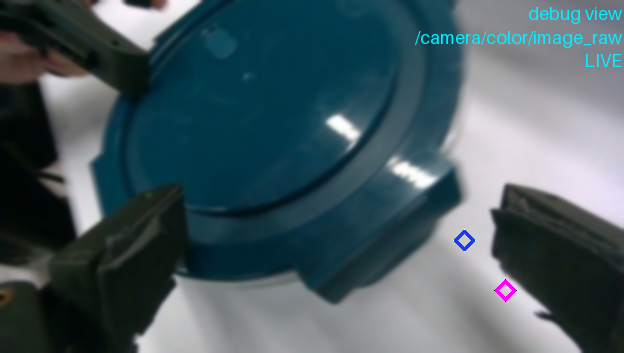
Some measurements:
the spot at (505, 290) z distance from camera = 12.5 cm
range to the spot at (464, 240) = 13.7 cm
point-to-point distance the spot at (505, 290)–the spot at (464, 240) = 2.4 cm
